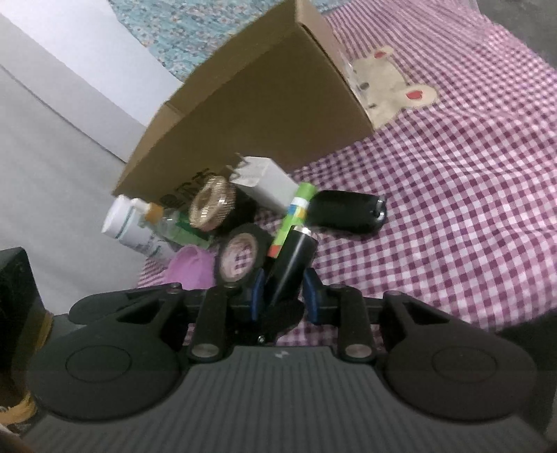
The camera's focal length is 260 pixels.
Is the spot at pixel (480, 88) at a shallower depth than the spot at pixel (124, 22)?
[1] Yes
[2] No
[1]
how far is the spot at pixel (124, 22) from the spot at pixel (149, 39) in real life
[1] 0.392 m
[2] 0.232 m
[2]
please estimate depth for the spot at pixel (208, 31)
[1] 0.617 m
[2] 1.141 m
[2]
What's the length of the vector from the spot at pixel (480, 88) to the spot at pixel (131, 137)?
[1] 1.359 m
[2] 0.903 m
[1]
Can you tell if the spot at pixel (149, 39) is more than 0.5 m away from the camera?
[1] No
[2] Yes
[2]
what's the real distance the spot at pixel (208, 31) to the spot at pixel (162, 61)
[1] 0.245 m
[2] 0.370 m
[2]
